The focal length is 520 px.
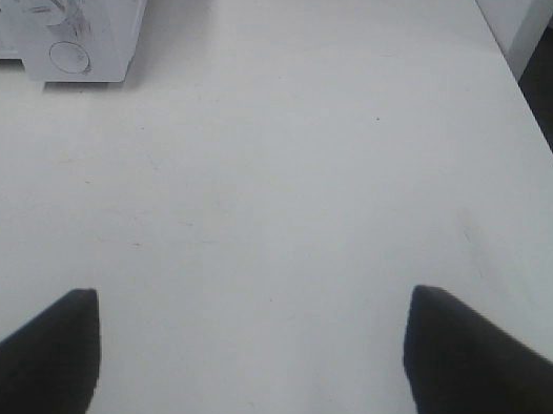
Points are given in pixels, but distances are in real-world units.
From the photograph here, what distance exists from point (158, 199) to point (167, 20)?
26.8 cm

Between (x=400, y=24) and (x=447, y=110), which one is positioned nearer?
(x=447, y=110)

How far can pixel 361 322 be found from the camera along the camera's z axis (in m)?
0.377

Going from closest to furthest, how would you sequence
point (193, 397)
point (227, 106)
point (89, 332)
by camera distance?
point (89, 332)
point (193, 397)
point (227, 106)

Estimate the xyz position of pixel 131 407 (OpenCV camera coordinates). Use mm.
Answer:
(-91, 126, 334)

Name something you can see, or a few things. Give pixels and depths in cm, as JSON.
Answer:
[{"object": "control panel", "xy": [76, 11], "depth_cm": 44.2}]

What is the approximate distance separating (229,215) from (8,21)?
0.259 metres

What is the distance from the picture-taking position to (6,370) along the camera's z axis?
8.1 cm

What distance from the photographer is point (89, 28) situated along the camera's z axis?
458 millimetres

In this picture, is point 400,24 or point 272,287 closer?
point 272,287

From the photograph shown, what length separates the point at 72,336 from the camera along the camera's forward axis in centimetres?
10.0

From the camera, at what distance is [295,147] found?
482 millimetres

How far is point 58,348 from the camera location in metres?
0.094

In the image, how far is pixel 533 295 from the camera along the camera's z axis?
396mm

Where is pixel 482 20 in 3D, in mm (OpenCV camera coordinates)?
(239, -218, 622)

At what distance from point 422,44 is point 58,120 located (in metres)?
0.395

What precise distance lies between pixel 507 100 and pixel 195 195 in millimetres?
326

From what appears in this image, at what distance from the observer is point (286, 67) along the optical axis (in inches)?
21.87
